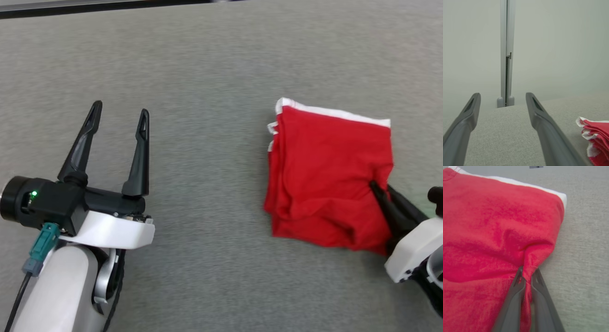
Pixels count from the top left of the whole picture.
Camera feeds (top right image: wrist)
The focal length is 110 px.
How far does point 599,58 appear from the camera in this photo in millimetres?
911

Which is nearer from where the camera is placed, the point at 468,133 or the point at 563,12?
the point at 468,133

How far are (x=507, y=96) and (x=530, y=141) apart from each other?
49.2cm

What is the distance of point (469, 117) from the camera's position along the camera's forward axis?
6.9cm

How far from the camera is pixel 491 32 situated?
53.7 cm

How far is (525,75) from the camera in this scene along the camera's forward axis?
0.700 m

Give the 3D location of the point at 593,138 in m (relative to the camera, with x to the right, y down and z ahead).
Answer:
(0.118, 0.098, 0.214)

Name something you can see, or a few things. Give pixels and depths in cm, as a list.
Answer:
- vertical post [506,53]: 61.3 cm

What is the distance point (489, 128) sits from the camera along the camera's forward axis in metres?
0.262

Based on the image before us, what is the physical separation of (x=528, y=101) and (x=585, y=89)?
994mm

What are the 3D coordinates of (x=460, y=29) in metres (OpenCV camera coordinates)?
(-0.292, -0.243, 0.471)

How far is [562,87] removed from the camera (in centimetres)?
86.7

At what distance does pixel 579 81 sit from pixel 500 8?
73.3 cm

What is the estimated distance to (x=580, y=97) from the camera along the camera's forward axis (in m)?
0.491

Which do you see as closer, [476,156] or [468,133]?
[468,133]

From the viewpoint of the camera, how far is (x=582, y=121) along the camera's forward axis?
0.799 feet

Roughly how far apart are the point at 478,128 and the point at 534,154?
0.141 m

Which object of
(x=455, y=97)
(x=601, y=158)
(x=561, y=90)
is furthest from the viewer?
(x=561, y=90)
